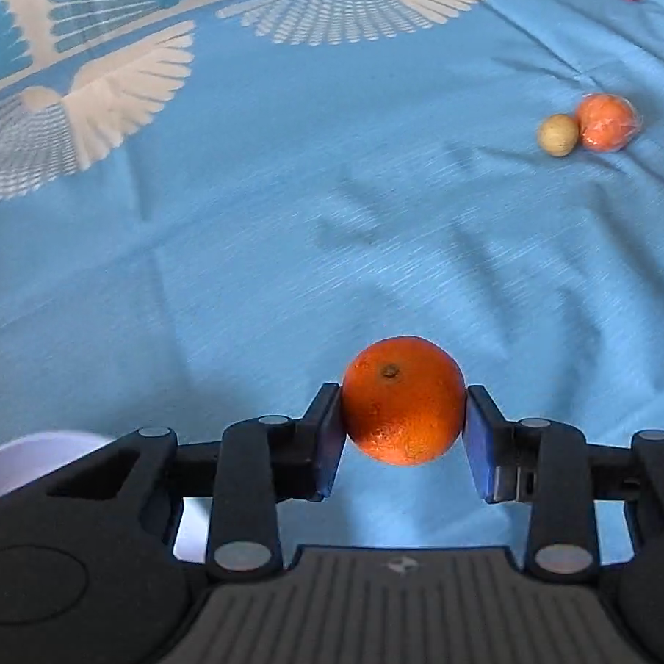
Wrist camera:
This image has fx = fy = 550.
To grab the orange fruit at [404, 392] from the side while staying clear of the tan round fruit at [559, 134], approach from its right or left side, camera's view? left
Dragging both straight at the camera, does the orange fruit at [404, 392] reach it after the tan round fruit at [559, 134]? no
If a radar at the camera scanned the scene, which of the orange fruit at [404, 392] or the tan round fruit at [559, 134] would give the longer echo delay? the tan round fruit
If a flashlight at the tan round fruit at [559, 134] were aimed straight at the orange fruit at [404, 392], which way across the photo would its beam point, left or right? left
